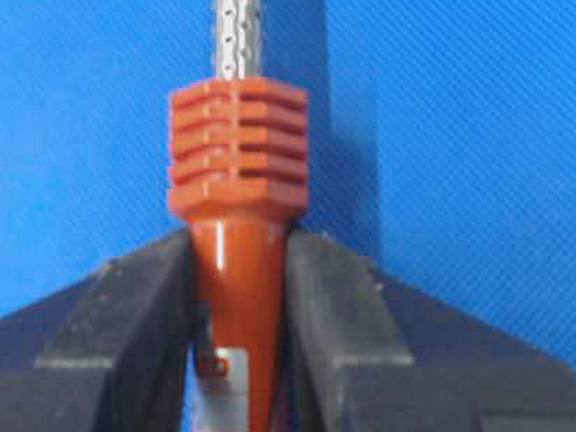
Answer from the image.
pixel (517, 248) ↔ pixel (66, 116) distance (centimeters) ... 8
spatial distance pixel (362, 302) to pixel (450, 185) (centimeters) ... 4
pixel (66, 116) depth from viewpoint (centimeters) ... 16
pixel (558, 246) behind pixel (362, 302) (depth) (centimeters) ... 3
pixel (129, 329) depth estimate (centimeters) ... 10
pixel (450, 185) depth (centimeters) ... 14
